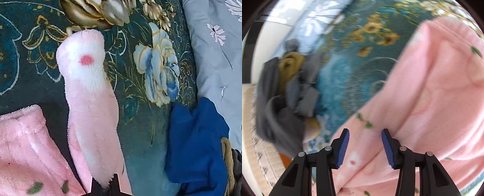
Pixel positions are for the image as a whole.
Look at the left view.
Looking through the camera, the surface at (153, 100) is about 15.2 in away.
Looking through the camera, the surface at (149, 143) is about 14.1 in away.
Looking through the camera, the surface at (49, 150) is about 7.0 in away.
